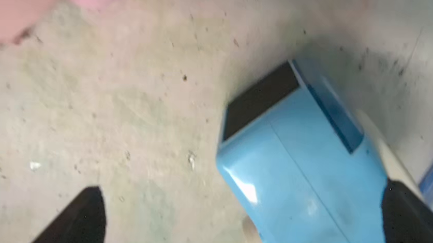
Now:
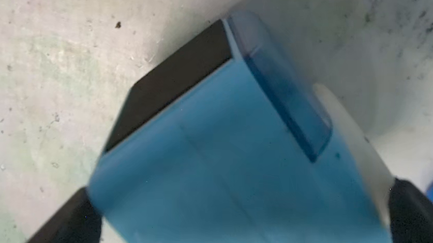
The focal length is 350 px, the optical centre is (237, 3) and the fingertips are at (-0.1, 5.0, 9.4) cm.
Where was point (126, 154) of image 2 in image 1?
[239, 142]
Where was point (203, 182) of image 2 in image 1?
[285, 163]
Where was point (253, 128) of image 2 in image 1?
[315, 130]
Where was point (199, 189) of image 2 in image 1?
[282, 168]
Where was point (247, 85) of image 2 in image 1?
[311, 104]
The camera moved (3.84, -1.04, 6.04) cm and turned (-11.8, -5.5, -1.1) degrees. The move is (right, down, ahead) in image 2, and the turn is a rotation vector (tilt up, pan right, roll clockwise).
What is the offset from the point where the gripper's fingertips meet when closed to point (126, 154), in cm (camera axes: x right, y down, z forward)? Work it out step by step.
In image 1: (239, 142)
Lens distortion: small
Corrected for the turn = (239, 142) rotated by (11.8, 5.5, 1.1) degrees = (270, 65)
Parallax in x = 270 - 126 = 144 px
Pixels from centre = 270 - 237 = 33 px
Depth = (focal length × move right - pixels from centre × move ahead) / parallax = (350 × 3.84 - 33 × 6.04) / 144 = (1344 - 199.32) / 144 = 1144.68 / 144 = 7.9 cm
Right of the camera ≈ -2.5 cm
Down from the camera ≈ 3.2 cm
From the fingertips = (right, down, depth) - fingertips = (-2.5, 3.2, 7.9) - (-0.1, 5.0, 9.4) = (-2.4, -1.8, -1.5) cm
Would the fingertips close on that exact spot? no
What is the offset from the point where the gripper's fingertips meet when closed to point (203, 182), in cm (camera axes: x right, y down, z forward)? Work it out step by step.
In image 1: (285, 163)
Lens distortion: small
Corrected for the turn = (285, 163) rotated by (11.8, 5.5, 1.1) degrees = (313, 85)
Parallax in x = 313 - 203 = 110 px
Pixels from centre = 313 - 237 = 76 px
Depth = (focal length × move right - pixels from centre × move ahead) / parallax = (350 × 3.84 - 76 × 6.04) / 110 = (1344 - 459.04) / 110 = 884.96 / 110 = 8.0 cm
Right of the camera ≈ -0.8 cm
Down from the camera ≈ 3.8 cm
From the fingertips = (right, down, depth) - fingertips = (-0.8, 3.8, 8.0) - (-0.1, 5.0, 9.4) = (-0.7, -1.2, -1.4) cm
Would the fingertips close on that exact spot? maybe
